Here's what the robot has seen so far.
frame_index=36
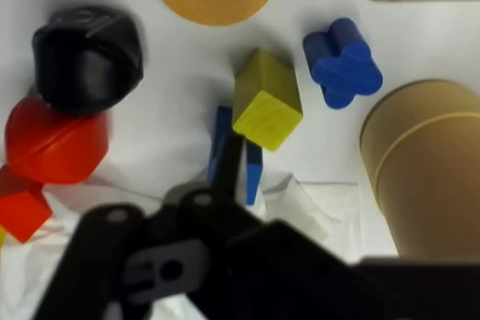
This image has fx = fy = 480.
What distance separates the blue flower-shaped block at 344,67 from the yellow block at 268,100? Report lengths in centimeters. ~5 centimetres
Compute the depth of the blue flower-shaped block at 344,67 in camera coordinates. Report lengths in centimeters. ~27 centimetres
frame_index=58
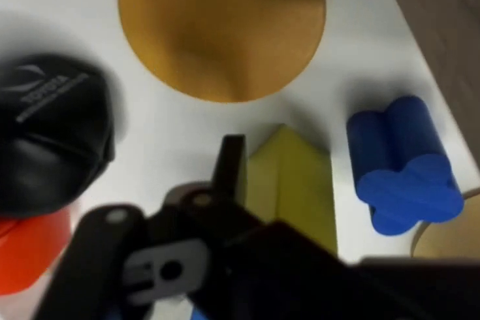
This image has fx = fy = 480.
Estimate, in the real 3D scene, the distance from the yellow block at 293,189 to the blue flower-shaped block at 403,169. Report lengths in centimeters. ~4 centimetres
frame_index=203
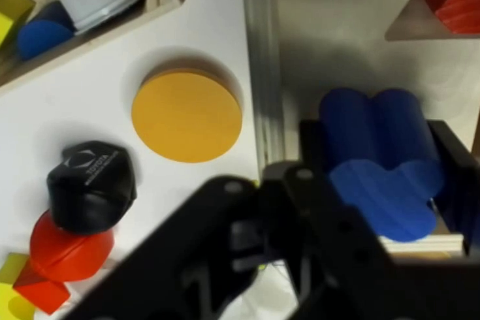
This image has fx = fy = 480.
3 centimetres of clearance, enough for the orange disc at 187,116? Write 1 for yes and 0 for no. 0
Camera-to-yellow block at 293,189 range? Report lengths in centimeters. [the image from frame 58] ~18 centimetres
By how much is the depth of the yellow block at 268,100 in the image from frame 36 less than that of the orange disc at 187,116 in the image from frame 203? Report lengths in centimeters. 6 centimetres
